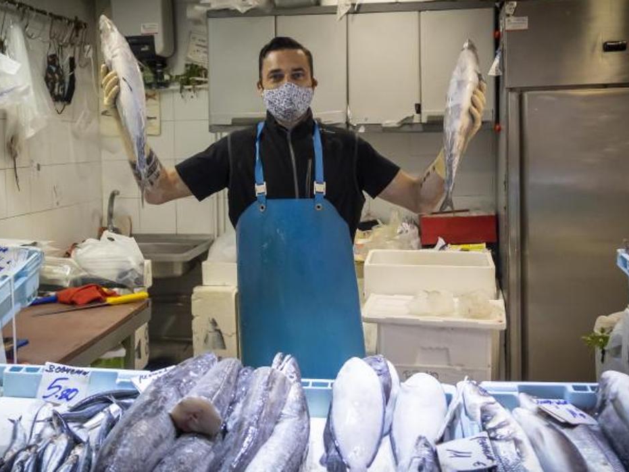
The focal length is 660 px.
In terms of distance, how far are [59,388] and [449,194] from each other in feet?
3.75

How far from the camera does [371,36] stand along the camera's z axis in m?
4.51

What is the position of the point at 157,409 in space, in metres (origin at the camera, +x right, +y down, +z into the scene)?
(-0.28, 0.31, 1.18)

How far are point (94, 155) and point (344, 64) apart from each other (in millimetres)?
2101

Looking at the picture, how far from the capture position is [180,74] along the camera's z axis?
16.8 ft

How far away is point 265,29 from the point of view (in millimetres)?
4583

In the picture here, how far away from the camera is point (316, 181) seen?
2.40 metres

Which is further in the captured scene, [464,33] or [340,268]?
[464,33]

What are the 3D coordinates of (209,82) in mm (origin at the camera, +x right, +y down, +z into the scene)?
(-736, -1080, 4639)

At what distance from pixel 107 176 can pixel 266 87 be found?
3.27 m

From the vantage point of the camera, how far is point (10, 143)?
3.90m

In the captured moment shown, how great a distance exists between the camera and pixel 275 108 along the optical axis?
2395mm

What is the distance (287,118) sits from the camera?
7.93 ft

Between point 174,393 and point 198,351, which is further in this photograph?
point 198,351

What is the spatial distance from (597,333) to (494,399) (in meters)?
1.71

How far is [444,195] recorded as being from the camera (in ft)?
6.53

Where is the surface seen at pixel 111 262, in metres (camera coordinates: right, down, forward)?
(-1.18, 0.15, 3.82)

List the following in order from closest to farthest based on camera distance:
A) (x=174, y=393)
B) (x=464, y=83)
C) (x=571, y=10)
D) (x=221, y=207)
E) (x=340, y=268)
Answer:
(x=174, y=393) < (x=464, y=83) < (x=340, y=268) < (x=571, y=10) < (x=221, y=207)

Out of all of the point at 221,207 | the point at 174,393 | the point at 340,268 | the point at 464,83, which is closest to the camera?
the point at 174,393

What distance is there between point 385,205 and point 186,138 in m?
1.64

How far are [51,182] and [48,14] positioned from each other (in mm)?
1127

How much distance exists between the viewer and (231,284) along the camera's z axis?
4.31 metres

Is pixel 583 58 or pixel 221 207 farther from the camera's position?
pixel 221 207
